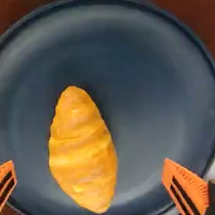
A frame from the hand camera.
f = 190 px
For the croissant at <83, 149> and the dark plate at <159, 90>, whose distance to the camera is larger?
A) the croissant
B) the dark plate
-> B
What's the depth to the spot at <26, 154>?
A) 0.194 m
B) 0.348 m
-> A
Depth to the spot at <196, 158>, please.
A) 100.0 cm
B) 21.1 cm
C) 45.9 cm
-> B
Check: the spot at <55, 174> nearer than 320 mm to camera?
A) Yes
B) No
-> A
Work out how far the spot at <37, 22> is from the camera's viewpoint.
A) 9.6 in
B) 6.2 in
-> B
